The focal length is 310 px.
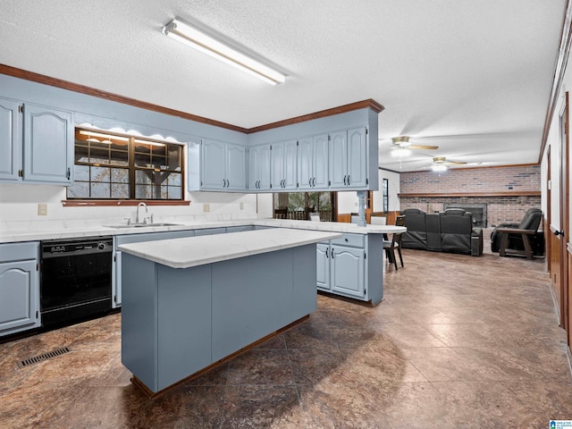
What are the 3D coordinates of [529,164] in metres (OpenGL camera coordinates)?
(7.58, 1.54, -9.50)

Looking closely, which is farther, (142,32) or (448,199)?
(448,199)

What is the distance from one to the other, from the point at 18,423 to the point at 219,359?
1098 mm

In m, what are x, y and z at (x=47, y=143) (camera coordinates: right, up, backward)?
(-2.40, 0.72, -3.08)

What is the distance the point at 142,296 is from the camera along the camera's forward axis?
6.07 ft

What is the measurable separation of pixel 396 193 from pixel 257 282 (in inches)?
415

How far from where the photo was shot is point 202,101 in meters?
3.78

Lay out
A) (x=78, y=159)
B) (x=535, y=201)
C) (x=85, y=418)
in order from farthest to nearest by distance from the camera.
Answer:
(x=535, y=201) → (x=78, y=159) → (x=85, y=418)

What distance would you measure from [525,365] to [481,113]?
11.1 feet

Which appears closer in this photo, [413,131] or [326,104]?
[326,104]

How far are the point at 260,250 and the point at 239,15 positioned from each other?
5.23 ft

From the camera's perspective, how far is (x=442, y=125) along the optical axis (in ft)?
16.0

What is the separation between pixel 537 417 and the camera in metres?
1.69

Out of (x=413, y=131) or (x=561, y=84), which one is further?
(x=413, y=131)

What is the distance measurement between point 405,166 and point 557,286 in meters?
6.97

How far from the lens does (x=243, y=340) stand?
2.29 m

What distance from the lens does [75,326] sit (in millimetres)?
2943

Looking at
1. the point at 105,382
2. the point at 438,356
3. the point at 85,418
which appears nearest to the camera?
the point at 85,418

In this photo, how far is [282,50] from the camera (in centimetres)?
253

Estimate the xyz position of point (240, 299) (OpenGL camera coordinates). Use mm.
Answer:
(-332, -627, -2242)

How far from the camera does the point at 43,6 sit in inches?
78.3

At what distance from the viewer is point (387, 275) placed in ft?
16.3

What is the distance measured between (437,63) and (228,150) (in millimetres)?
3132
